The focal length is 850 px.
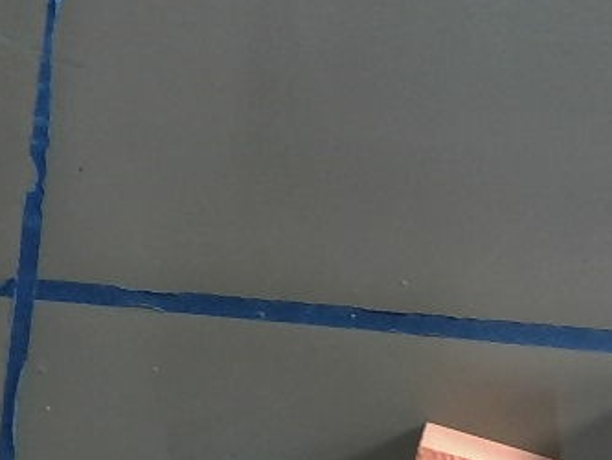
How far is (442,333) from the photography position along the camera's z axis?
37.1cm

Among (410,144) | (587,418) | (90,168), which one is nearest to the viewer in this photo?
(587,418)

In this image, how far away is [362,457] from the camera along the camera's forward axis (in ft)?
1.222

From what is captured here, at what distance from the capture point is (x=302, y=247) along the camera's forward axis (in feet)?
1.266

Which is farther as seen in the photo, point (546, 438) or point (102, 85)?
point (102, 85)

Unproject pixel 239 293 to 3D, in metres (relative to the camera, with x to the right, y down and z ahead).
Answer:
(-0.030, 0.029, 0.389)

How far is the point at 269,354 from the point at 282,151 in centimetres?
9.2

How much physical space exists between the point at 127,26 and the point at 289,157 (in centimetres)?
10.0

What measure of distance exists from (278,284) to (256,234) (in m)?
0.025

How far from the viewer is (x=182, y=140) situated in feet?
1.315

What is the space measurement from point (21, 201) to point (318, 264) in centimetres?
14.5

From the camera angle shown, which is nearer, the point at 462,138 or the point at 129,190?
the point at 462,138

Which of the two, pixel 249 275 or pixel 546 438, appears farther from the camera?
pixel 249 275

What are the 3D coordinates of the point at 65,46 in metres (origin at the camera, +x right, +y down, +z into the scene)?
(-0.113, -0.086, 0.415)

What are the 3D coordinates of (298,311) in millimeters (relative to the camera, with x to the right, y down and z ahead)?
(-3, 37, 384)

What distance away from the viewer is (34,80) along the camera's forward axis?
0.417 meters

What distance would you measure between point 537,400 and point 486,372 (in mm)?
25

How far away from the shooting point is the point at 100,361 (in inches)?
15.68

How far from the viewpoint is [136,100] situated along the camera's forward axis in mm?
406

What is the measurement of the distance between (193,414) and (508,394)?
0.141 metres

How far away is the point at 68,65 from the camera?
0.414m

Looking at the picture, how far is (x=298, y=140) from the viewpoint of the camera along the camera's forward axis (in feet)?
1.282

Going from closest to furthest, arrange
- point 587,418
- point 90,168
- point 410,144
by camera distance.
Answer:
point 587,418 < point 410,144 < point 90,168
